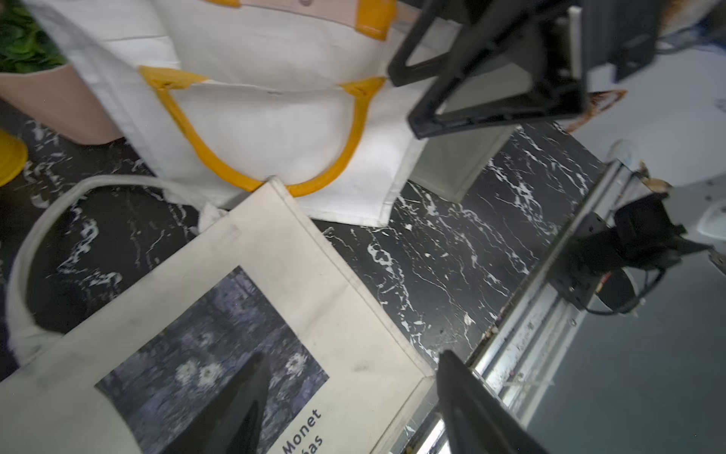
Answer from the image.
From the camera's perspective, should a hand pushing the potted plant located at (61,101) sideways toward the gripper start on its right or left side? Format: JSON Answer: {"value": "left"}
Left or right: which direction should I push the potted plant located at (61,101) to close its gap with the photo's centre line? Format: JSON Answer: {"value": "right"}
